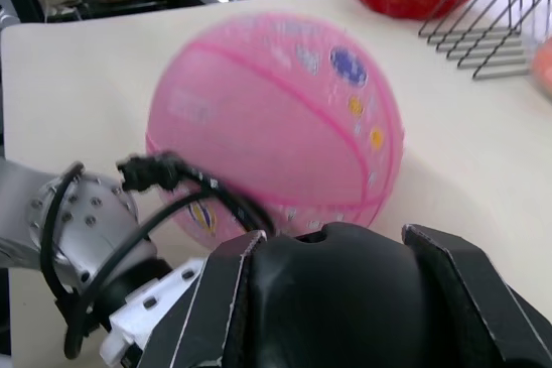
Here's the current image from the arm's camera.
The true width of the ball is 16.1 cm.
